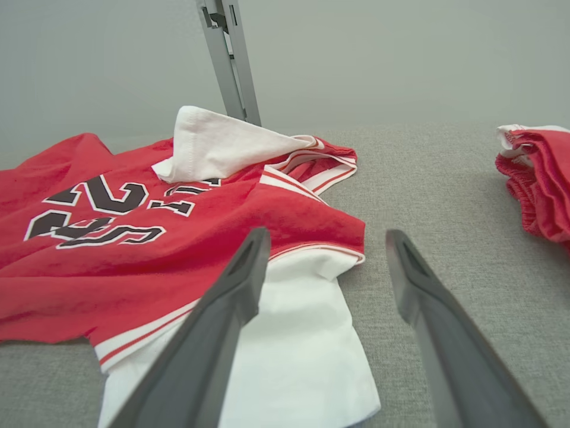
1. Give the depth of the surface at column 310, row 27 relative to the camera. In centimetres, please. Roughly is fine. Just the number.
57
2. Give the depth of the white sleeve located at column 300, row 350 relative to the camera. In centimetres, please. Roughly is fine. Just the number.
16
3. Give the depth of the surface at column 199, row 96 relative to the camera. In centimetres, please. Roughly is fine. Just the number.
70
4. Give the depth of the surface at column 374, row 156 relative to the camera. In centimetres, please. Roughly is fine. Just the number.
31
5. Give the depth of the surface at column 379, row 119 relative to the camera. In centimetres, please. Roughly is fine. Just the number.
67
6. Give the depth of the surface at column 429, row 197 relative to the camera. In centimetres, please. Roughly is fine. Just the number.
24
